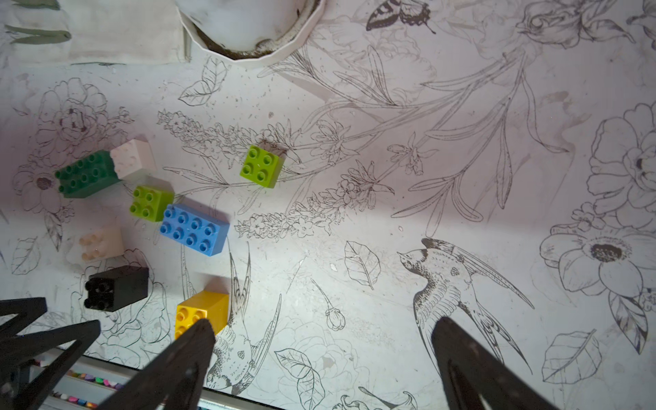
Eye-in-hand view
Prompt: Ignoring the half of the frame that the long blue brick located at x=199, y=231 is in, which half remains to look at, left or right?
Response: Right

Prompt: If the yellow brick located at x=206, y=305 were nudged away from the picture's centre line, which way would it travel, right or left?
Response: Left

